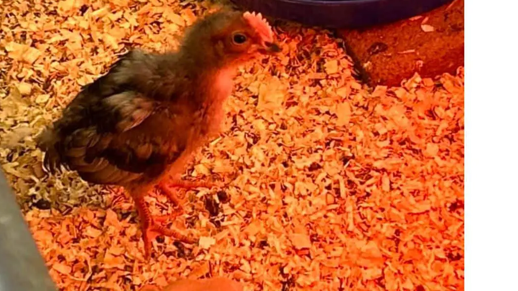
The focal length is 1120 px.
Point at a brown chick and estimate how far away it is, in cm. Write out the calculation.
Position in the image: (155, 113)
Opposite edges: (84, 179), (260, 16)
Apparent size = sqrt((260 - 84)**2 + (179 - 16)**2) = 240 px
True size ~ 12.0 cm
Depth = focal length * true size / apparent size = 1120 * 12.0 / 240 = 56.0 cm
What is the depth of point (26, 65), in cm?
68.0
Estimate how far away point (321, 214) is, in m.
0.637
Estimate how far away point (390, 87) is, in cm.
67.7
